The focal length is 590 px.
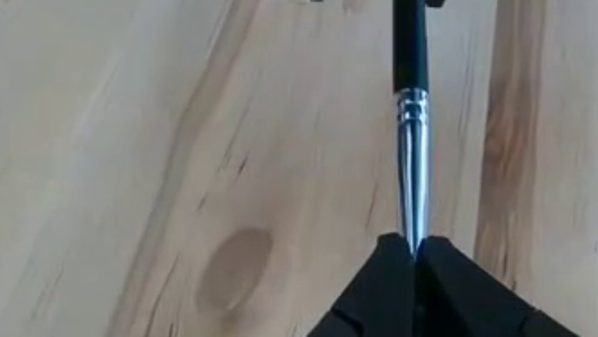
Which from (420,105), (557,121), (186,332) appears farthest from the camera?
(557,121)

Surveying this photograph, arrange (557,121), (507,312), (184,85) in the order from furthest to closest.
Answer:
(184,85) → (557,121) → (507,312)

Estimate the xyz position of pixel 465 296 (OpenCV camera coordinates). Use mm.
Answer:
(23, 17, 78)

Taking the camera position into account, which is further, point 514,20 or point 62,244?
point 514,20

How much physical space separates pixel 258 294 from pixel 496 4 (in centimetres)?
13.7

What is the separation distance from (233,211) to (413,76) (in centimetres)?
7.7

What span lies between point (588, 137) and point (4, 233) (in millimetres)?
181

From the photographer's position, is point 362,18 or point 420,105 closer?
point 420,105

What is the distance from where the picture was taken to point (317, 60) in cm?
20.5

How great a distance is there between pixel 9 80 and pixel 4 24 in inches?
1.13

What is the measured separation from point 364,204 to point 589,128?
0.078 metres

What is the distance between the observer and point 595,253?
0.159 metres

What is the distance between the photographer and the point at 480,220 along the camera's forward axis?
168 mm

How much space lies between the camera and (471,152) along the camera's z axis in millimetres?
180

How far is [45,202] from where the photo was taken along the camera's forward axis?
18.6 cm

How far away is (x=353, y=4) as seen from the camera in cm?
21.8

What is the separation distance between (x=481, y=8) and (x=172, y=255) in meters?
0.140

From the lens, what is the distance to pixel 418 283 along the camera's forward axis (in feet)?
0.284

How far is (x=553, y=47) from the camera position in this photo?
19.9cm

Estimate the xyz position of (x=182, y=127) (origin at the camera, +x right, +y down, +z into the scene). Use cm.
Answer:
(-3.7, -1.4, 19.6)

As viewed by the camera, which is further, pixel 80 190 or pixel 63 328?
pixel 80 190

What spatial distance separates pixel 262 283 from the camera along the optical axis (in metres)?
0.165

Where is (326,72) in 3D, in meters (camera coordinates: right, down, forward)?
(0.010, -0.033, 0.202)
